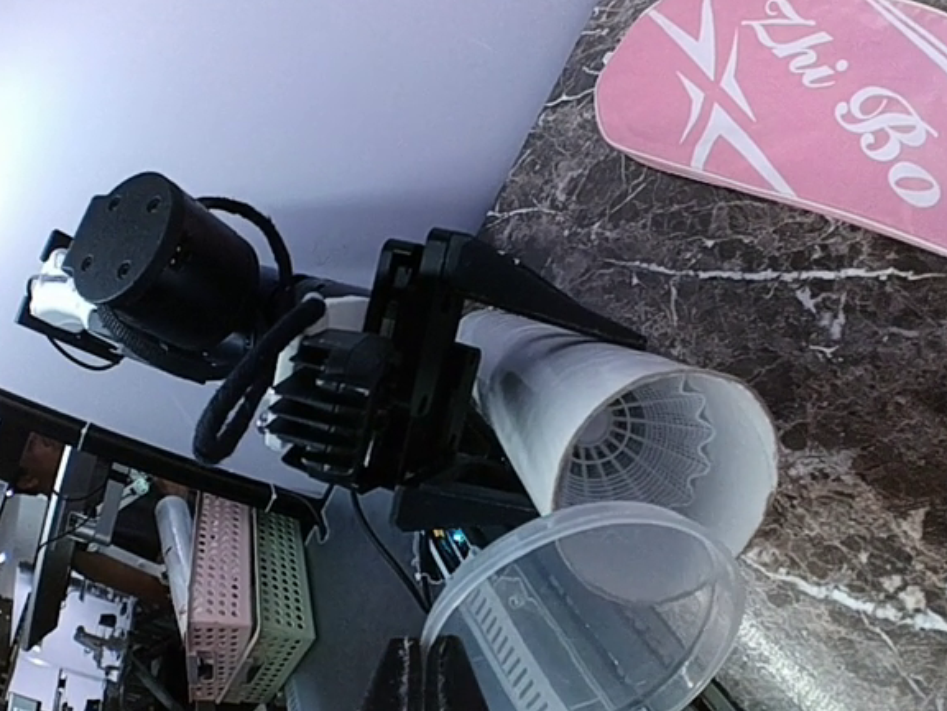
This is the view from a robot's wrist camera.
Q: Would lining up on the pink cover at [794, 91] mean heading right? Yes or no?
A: Yes.
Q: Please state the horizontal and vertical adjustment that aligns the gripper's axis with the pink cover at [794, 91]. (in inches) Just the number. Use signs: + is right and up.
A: 10.4, 5.4
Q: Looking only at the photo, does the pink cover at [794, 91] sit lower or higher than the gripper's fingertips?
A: Higher.
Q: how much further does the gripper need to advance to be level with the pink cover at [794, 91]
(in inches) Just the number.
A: 11.8
